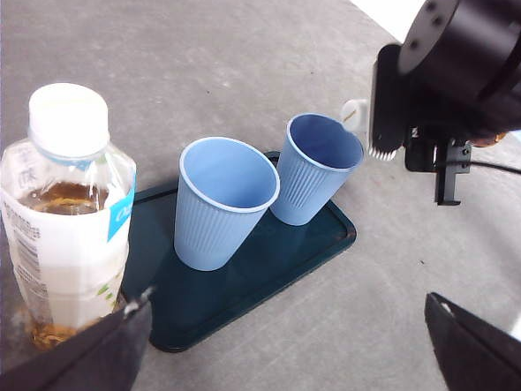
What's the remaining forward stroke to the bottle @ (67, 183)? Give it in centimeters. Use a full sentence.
The fingertips would come level with the bottle @ (67, 183) after a forward move of 7.5cm.
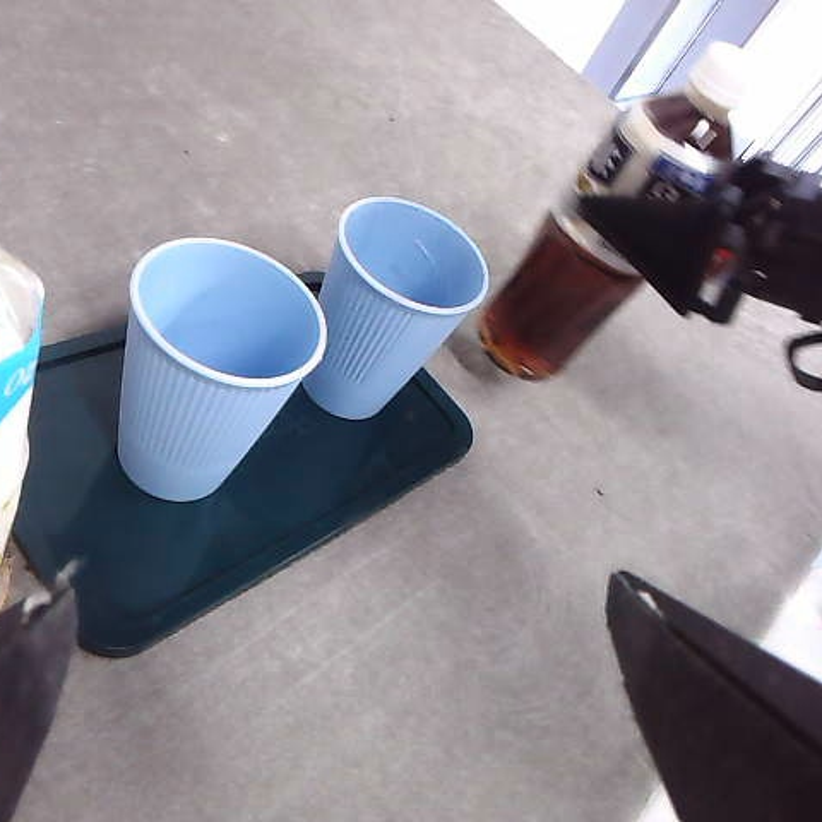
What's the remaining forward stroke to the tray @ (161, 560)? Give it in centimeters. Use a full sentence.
The fingertips would come level with the tray @ (161, 560) after a forward move of 21.2cm.
